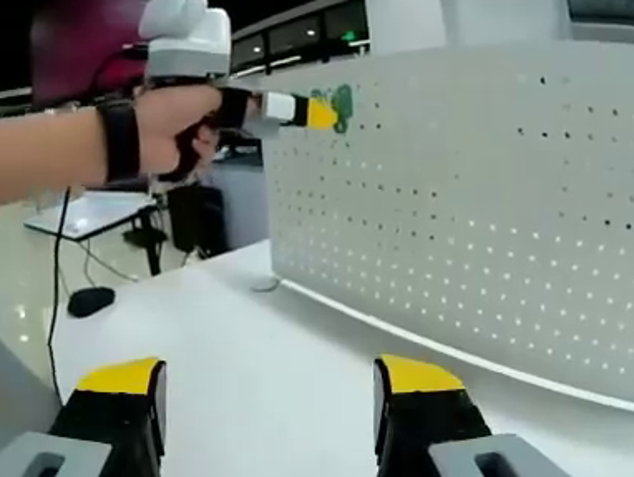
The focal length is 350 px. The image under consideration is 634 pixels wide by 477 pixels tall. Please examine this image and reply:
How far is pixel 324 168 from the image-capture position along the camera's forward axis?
0.505 meters

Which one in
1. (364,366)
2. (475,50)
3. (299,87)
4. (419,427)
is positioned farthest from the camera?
(299,87)

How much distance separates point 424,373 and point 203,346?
16.99 inches

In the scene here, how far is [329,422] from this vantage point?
338mm

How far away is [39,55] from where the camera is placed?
0.683 metres

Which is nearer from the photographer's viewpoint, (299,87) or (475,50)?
(475,50)

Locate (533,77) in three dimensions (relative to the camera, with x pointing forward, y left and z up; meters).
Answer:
(0.271, -0.220, 0.147)

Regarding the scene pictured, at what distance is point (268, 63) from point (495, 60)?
4804 mm

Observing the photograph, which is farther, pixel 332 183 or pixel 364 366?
pixel 332 183

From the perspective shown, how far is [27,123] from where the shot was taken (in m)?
0.167

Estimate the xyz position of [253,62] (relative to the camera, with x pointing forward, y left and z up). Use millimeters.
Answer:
(4601, 888, 2562)

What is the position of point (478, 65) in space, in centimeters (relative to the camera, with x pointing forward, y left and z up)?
(30.7, -17.6, 17.2)

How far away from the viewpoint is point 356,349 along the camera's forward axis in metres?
0.461

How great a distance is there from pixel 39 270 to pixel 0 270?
516 millimetres

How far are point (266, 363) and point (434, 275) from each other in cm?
23.9

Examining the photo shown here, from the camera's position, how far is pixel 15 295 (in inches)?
78.69

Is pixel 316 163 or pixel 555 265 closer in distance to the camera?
pixel 555 265

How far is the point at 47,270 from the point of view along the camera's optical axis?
247.5cm

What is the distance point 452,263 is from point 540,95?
8.49 inches

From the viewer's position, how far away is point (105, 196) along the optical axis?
0.885m

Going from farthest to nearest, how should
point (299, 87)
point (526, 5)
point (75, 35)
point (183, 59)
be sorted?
point (526, 5)
point (75, 35)
point (299, 87)
point (183, 59)

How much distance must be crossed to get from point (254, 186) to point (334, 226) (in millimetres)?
2061

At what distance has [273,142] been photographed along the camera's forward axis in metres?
0.569
